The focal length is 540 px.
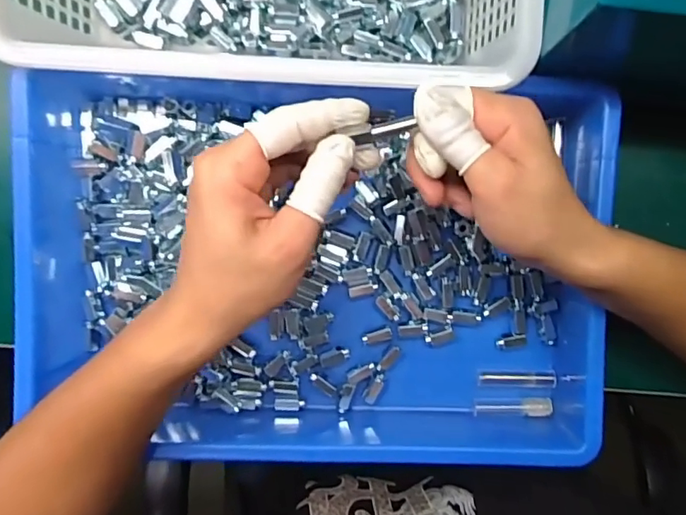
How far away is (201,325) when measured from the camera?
10.56 inches

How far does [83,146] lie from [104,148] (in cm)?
1.3

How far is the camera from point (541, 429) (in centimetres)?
38.0

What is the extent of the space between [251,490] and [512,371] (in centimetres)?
34.9

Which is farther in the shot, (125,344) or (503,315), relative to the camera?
(503,315)

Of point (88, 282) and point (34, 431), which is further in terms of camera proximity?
point (88, 282)

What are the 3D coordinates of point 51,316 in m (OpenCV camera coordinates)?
(-0.188, 0.038, 0.368)

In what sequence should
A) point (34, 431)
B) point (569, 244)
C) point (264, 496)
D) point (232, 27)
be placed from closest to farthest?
point (569, 244), point (34, 431), point (232, 27), point (264, 496)

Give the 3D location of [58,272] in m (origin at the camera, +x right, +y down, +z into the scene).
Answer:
(-0.186, 0.010, 0.375)

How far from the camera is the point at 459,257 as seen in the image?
0.389 meters

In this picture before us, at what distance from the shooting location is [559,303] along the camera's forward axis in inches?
15.23

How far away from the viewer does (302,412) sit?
39.9 centimetres

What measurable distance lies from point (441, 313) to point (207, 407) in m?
0.183

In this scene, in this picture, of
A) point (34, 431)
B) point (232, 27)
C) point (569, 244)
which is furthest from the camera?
point (232, 27)

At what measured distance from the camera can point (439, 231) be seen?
1.273ft

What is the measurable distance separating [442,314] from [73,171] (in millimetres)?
274

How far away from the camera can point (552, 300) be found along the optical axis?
388 millimetres

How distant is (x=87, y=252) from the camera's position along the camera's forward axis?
1.290ft

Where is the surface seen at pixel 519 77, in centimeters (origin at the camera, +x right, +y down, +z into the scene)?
(10.2, -10.4, 30.7)

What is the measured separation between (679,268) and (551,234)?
90mm

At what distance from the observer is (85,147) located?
39.0 centimetres

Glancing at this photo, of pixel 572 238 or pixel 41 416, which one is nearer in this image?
pixel 572 238

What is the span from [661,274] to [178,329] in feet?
0.831
